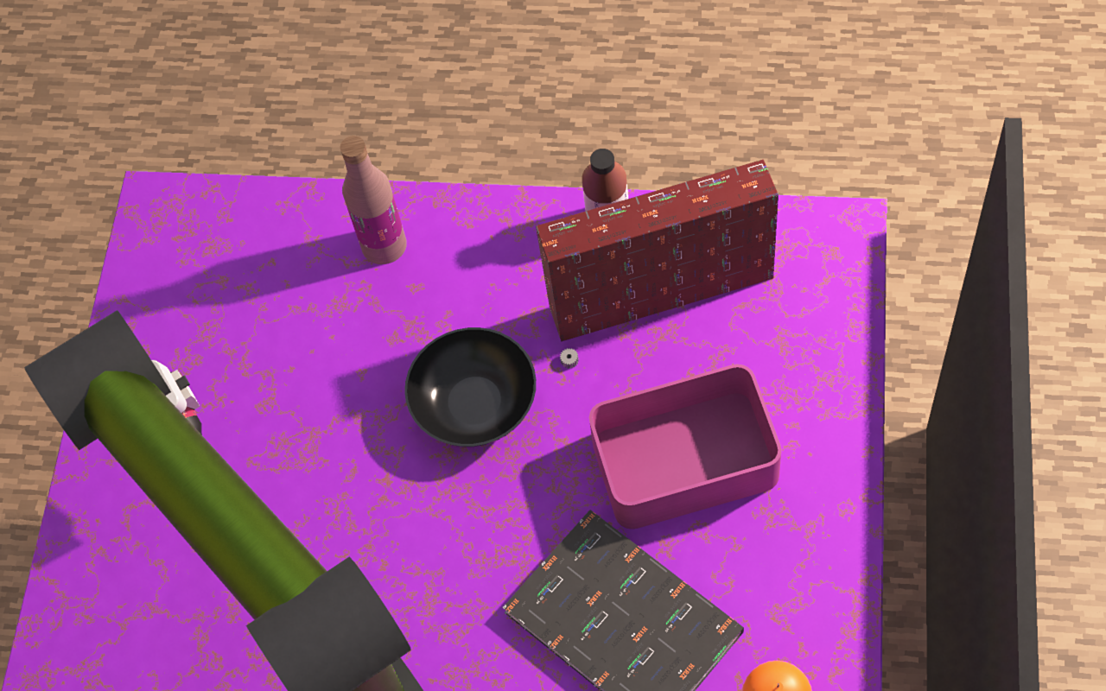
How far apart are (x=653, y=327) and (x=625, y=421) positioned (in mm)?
140

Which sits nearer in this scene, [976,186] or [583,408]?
[583,408]

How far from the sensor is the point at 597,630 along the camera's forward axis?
2.052 metres

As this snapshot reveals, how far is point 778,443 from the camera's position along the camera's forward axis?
2.082 metres

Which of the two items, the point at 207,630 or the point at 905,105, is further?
the point at 905,105

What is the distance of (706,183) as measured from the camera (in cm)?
210.5

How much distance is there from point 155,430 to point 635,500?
0.656 meters

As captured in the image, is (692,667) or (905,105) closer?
(692,667)

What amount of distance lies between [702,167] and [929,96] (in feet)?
1.427

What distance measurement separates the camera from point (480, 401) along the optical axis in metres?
2.216

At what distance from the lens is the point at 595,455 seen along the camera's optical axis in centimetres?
217.4

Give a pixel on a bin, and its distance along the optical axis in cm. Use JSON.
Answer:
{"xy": [685, 446], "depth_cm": 216.8}

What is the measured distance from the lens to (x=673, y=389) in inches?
84.18

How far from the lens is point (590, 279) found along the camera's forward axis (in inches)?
84.06

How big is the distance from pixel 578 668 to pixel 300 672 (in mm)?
576

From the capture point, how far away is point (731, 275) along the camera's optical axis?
2229 mm

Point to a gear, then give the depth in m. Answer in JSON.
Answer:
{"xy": [568, 358], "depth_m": 2.224}

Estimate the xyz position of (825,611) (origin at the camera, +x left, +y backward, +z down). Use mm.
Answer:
(-315, -2061, 308)

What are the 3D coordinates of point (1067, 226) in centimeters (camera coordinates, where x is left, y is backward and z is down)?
(-89.0, -308.8, -20.5)
